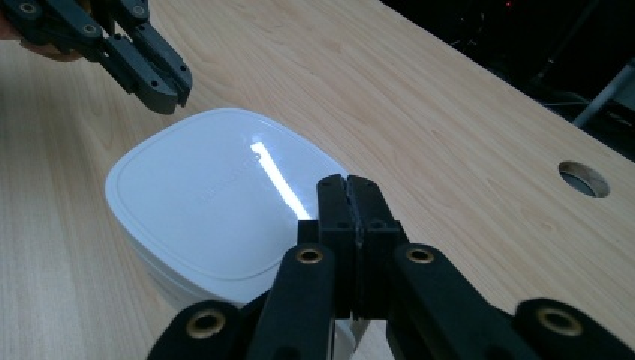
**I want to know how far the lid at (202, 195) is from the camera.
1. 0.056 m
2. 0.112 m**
2.

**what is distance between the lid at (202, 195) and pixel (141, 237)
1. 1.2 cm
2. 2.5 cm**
2.

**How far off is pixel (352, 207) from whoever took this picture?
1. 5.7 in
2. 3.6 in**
2.

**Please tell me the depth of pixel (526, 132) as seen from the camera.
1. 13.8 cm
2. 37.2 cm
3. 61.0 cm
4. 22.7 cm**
2.

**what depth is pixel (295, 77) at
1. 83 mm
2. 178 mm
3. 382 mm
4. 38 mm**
3.

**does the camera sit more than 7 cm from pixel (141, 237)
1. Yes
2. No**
1.

